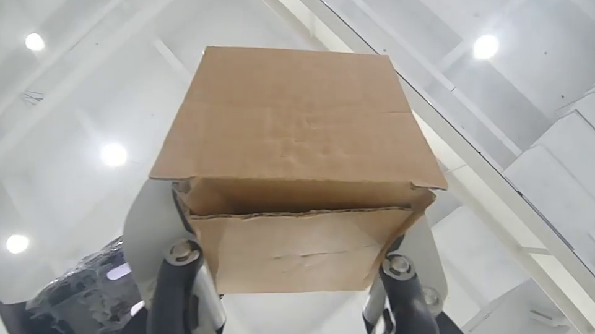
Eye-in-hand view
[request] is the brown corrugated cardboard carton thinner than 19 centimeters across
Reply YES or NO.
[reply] YES
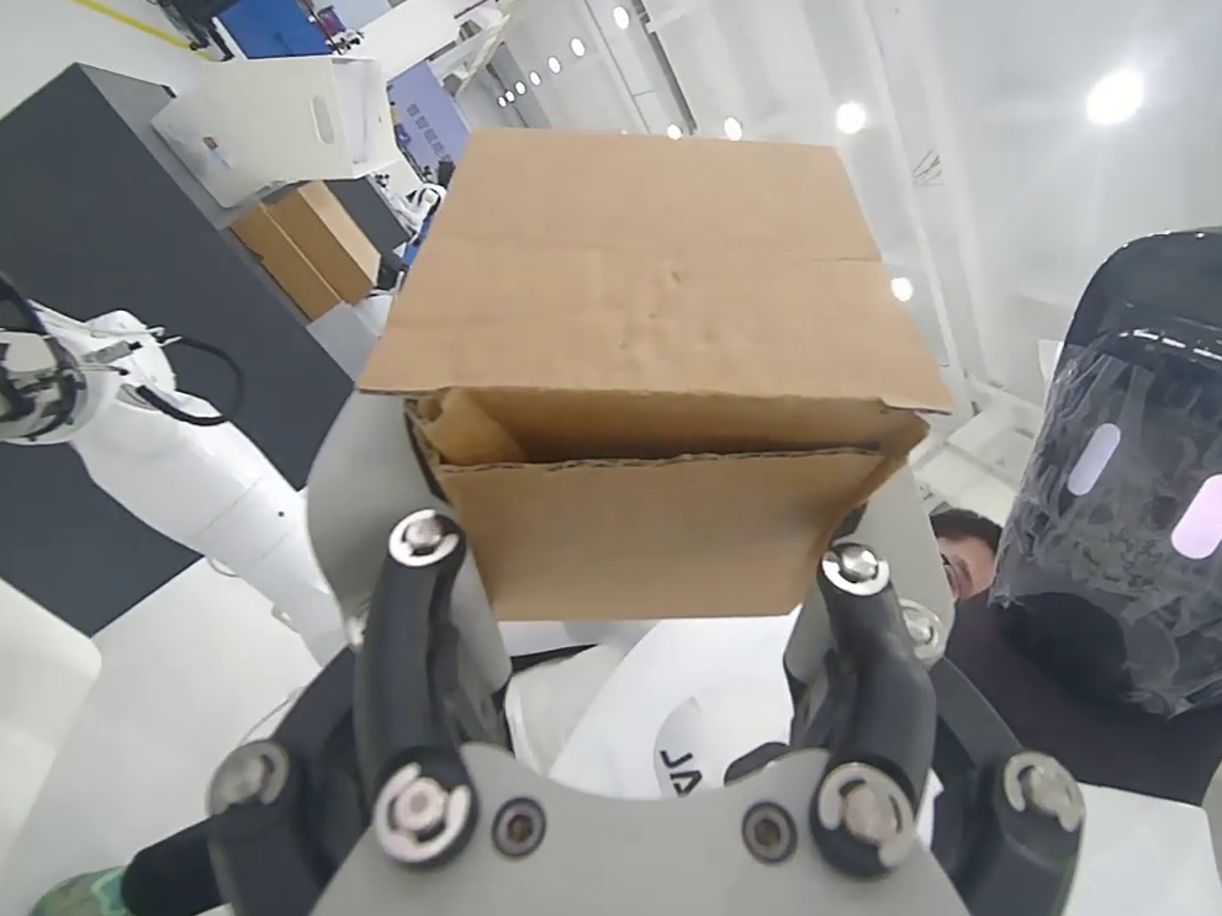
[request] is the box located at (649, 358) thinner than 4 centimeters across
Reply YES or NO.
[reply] NO
